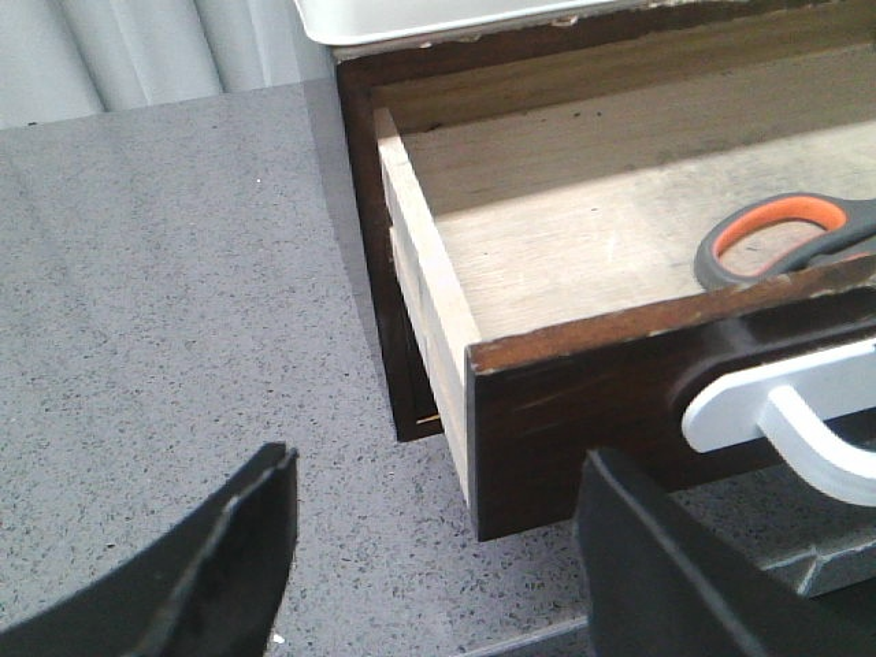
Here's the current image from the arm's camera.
If you scatter-plot the objects' pixel coordinates on matplotlib's default y-up axes without inverting them, which of the scissors or the white curved handle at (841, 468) is plotted lower?
the scissors

Would telling the robot to swing its gripper leftward in the camera frame send it away from it or toward it, with respect to the scissors?
away from it

If the white curved handle and the scissors were lined up directly in front of the lens without changing how far each is from it, which would stay fully visible, the white curved handle or the scissors?
the white curved handle

